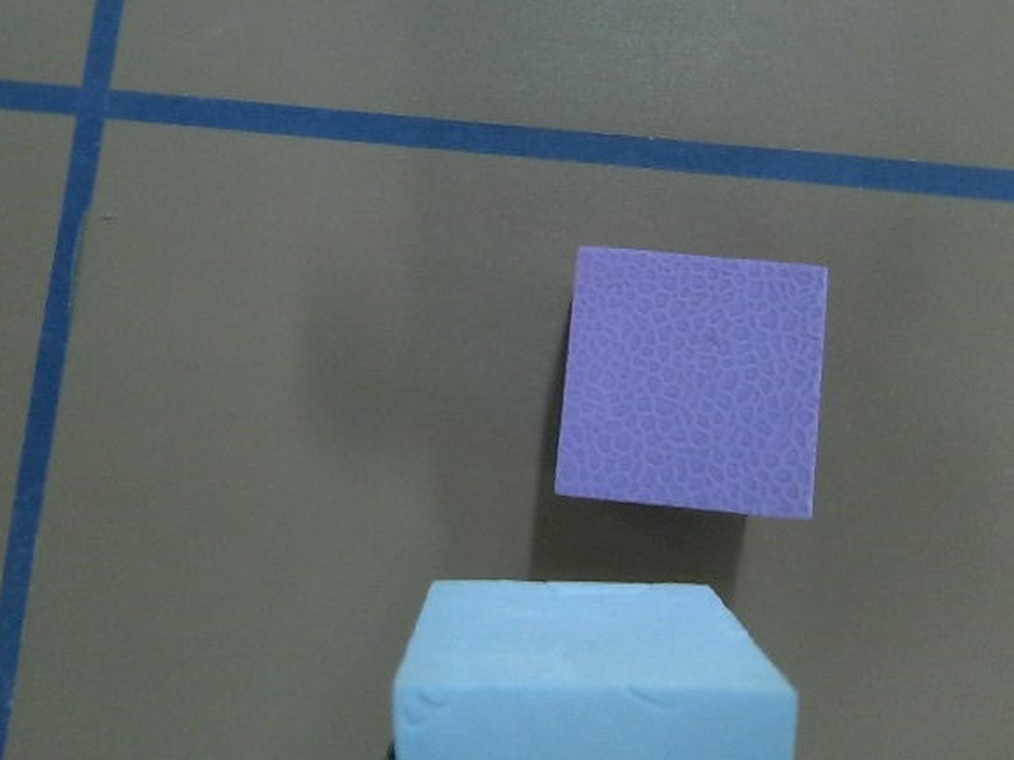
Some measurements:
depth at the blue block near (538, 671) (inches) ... 4.6
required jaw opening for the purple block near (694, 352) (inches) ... 2.4
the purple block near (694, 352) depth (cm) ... 19.4
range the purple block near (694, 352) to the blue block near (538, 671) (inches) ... 3.8
